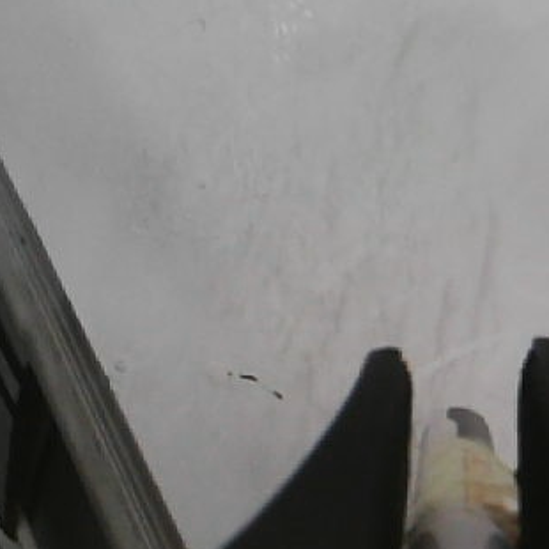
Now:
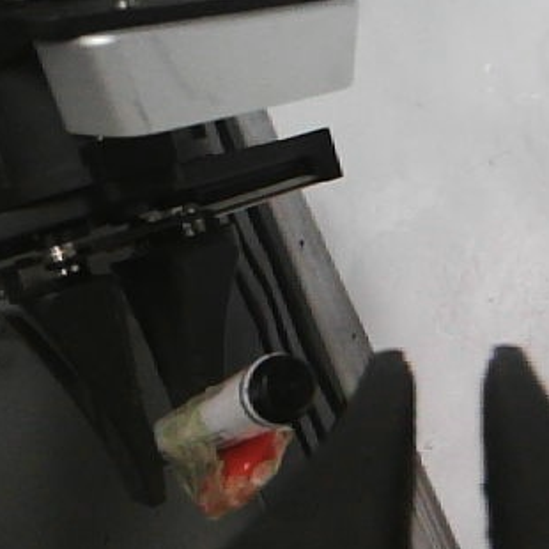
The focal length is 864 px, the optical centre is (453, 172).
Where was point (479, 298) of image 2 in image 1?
[187, 185]
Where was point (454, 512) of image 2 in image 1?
[153, 447]
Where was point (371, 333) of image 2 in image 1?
[45, 235]
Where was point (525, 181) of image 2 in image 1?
[245, 42]
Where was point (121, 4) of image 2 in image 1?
moved
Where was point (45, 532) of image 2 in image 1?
out of view
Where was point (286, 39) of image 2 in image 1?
moved
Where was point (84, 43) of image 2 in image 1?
moved
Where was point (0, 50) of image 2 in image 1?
out of view
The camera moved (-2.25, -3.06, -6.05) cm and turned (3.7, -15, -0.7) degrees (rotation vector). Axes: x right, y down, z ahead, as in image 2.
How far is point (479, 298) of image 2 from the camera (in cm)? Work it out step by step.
Same point in image 1: (187, 185)
Lens distortion: small
With the camera's turn undone = (187, 185) rotated by (-3.7, 15, 0.7) degrees = (420, 238)
Shift in y = 238 - 298 = -60 px
Pixels from centre = 238 - 172 = 66 px
Depth = (focal length × move down - pixels from centre × move ahead) / shift = (864 × (-3.06) - 66 × (-6.05)) / (-60) = (-2643.84 - (-399.3)) / (-60) = -2244.54 / (-60) = 37.4 cm
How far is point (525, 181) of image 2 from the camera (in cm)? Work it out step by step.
Same point in image 1: (245, 42)
Lens distortion: small
With the camera's turn undone = (245, 42) rotated by (-3.7, 15, 0.7) degrees = (477, 101)
Shift in y = 101 - 181 = -80 px
Pixels from centre = 101 - 172 = -71 px
Depth = (focal length × move down - pixels from centre × move ahead) / shift = (864 × (-3.06) - (-71) × (-6.05)) / (-80) = (-2643.84 - 429.55) / (-80) = -3073.39 / (-80) = 38.4 cm
